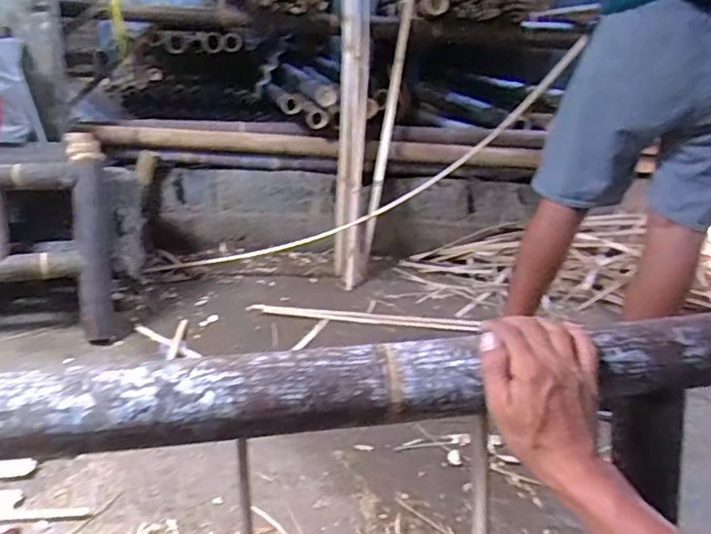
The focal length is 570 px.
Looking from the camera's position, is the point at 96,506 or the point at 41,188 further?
the point at 41,188

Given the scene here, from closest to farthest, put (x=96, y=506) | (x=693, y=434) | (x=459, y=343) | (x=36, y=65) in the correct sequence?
1. (x=459, y=343)
2. (x=96, y=506)
3. (x=693, y=434)
4. (x=36, y=65)

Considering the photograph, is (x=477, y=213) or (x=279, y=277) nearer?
(x=279, y=277)

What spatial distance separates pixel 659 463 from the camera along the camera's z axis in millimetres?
596

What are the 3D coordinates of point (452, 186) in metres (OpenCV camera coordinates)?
(0.349, -0.290, 2.097)

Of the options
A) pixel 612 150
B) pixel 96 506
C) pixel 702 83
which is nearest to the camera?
pixel 96 506

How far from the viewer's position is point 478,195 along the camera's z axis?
210.7 centimetres

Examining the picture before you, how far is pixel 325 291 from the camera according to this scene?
1876 millimetres

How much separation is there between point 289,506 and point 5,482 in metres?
0.53

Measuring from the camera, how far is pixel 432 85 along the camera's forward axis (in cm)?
258.8

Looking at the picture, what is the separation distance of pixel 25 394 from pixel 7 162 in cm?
117.8

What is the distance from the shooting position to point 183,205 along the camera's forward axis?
211.2 centimetres

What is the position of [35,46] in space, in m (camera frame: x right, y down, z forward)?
(-0.980, -0.674, 1.691)

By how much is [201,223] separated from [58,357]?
0.82m

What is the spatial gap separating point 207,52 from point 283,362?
2.18 metres

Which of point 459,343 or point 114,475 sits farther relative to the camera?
point 114,475

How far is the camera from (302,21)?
1.98 metres

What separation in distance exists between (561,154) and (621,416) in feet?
2.74

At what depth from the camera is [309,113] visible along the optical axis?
6.386ft

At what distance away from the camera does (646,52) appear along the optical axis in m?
1.11

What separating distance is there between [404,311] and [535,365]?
4.410 ft

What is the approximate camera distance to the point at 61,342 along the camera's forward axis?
1470 mm

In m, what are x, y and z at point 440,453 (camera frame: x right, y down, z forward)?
(0.178, 0.392, 1.219)
